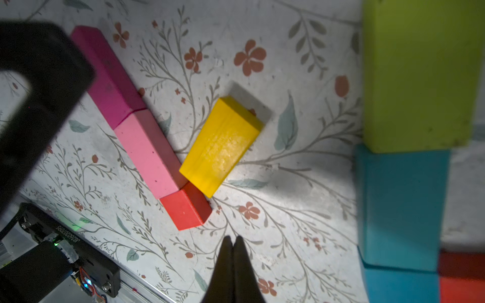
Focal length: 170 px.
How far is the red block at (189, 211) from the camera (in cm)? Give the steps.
Actual span ≈ 2.9 cm
Edge pixels: (178, 191), (198, 225)
Span in the image = √((198 − 178)² + (225 − 191)²) = 39 px
Distance from the camera = focal length × actual span ÷ span in the image = 170 × 2.9 ÷ 39 = 12.6 cm
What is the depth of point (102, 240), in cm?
22.7
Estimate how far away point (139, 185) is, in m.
0.16
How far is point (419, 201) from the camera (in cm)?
7.4
